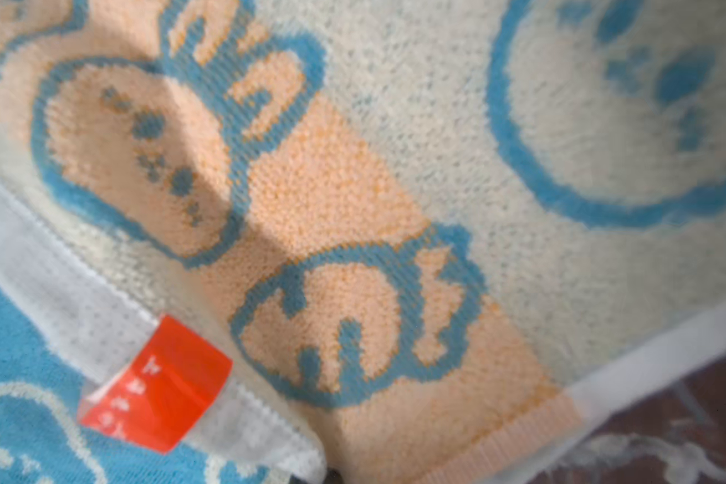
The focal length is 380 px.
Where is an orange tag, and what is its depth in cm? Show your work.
Position in the image: (153, 403)
Edges: (128, 367), (194, 424)
Size in the image = sqrt((194 - 128)^2 + (424 - 367)^2) = 87 px
Physical size: about 1.8 cm
Distance from the camera = focal length * physical size / size in the image = 380 * 1.8 / 87 = 7.9 cm
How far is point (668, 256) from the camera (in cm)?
7.8
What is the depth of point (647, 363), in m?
0.08
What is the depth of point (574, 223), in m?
0.08
